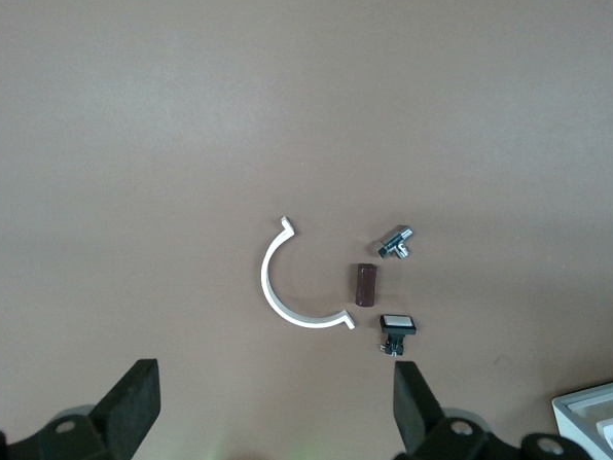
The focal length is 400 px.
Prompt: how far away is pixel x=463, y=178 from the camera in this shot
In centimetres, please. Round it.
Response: 59 cm

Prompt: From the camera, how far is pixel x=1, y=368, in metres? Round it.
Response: 0.66 m

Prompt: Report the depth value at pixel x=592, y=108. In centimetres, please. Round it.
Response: 56 cm

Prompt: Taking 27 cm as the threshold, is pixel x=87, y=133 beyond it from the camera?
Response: yes

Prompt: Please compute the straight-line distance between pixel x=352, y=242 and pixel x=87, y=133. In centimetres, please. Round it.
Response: 43 cm

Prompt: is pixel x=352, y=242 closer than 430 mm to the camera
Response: no

